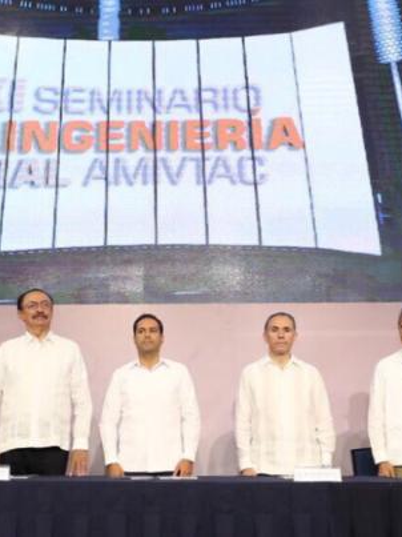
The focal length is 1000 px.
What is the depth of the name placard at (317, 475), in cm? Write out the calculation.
Edge pixels: (292, 475), (342, 474)
Physical size ≈ 15.7 cm
Apparent size = sqrt((342 - 292)^2 + (475 - 474)^2) = 50 px
Depth = focal length * physical size / apparent size = 1000 * 15.7 / 50 = 314.0 cm
